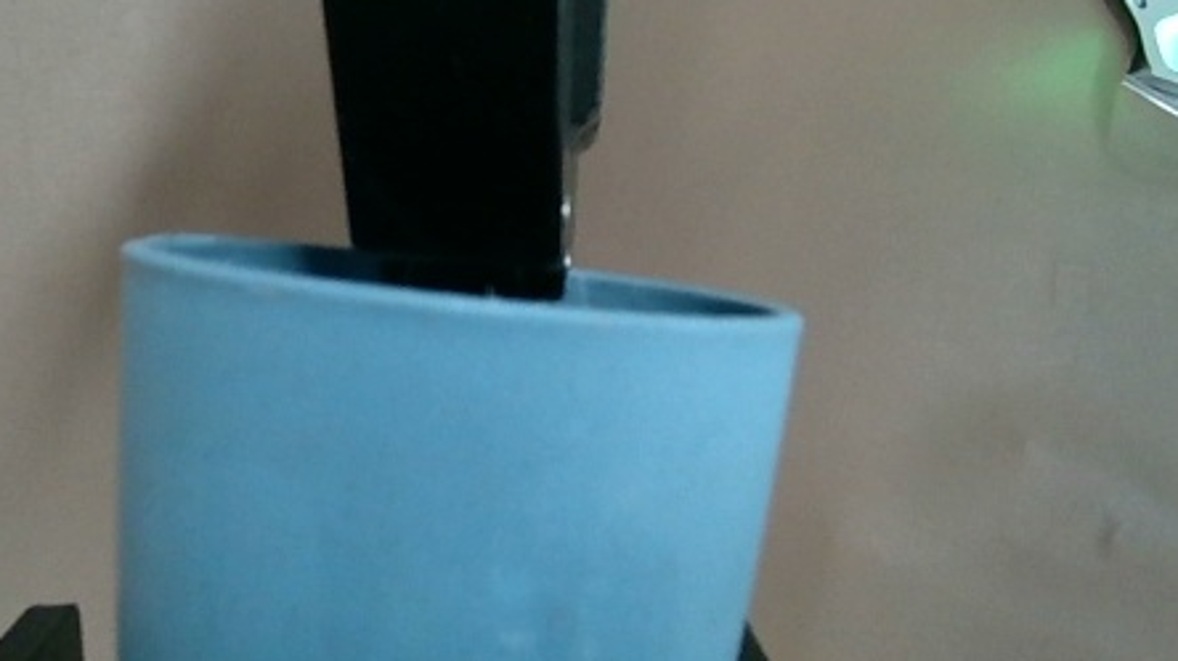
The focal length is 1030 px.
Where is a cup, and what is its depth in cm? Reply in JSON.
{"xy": [444, 534], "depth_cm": 10.0}
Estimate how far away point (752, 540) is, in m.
0.12
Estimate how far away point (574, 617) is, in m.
0.10
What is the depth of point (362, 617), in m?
0.10
